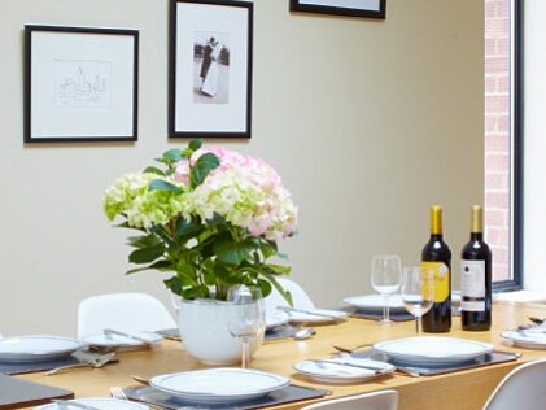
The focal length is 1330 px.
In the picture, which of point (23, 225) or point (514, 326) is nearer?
point (514, 326)

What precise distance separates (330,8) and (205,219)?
2303mm

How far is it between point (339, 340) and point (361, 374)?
49cm

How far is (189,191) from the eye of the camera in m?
2.67

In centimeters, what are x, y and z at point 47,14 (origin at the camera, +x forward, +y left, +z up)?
(401, 68, 57)

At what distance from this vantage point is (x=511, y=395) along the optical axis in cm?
254

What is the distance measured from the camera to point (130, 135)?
4.23 meters

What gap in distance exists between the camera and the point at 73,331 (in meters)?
4.15

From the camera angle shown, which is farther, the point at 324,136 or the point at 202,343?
the point at 324,136

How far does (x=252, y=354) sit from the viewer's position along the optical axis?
276 cm

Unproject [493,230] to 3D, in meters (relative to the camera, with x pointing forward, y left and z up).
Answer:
(6.30, -1.05, -0.12)

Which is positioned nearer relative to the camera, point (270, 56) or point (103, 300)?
point (103, 300)

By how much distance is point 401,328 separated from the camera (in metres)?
3.28

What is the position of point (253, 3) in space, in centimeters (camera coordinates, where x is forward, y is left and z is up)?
(458, 7, 69)

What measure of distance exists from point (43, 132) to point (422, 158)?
1732 mm

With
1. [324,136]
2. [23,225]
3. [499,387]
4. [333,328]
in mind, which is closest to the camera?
[499,387]

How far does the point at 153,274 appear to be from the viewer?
438cm

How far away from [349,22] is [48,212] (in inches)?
57.4

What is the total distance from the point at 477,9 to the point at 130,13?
1.76 meters

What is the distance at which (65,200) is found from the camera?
4.10m

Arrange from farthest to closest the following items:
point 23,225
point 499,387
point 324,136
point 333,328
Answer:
point 324,136 > point 23,225 > point 333,328 > point 499,387

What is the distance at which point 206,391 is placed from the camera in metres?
2.39

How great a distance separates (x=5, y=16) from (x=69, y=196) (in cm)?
58
